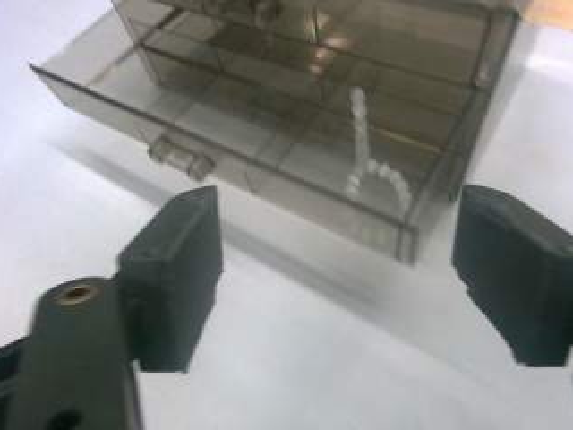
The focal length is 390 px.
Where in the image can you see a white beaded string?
(371, 165)

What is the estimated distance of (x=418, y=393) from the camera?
0.157 meters

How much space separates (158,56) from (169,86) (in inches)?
1.14

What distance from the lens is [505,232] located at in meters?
0.079

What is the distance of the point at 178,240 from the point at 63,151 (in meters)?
0.245

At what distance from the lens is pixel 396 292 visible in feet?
0.600

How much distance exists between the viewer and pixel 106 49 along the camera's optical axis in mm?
249

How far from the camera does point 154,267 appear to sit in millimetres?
70

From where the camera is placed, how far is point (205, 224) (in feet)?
0.288

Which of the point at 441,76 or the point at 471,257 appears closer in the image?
the point at 471,257

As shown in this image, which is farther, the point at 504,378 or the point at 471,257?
the point at 504,378

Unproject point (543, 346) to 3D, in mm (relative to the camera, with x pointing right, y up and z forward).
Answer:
(50, -26, 72)

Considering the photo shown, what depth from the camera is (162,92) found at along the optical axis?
0.956 ft

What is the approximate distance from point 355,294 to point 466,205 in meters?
0.104

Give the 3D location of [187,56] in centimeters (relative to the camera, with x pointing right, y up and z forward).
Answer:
(-6.2, 10.0, 24.8)

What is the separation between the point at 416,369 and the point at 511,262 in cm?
10.2

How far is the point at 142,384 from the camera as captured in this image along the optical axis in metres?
0.177

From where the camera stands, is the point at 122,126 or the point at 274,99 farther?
the point at 274,99
